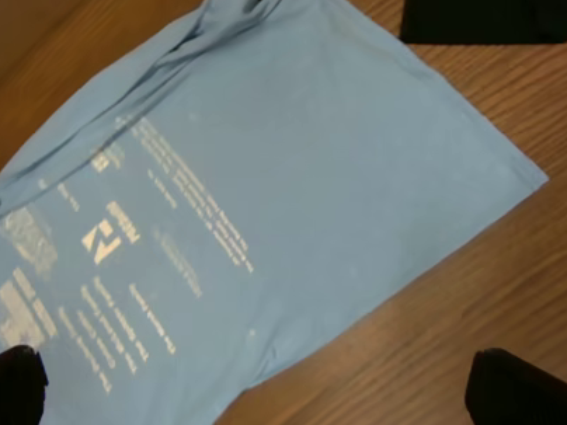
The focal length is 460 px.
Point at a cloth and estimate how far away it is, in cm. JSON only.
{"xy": [267, 169], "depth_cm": 47.2}
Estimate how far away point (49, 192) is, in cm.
56.1
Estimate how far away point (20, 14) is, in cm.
54.4
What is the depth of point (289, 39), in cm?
48.0
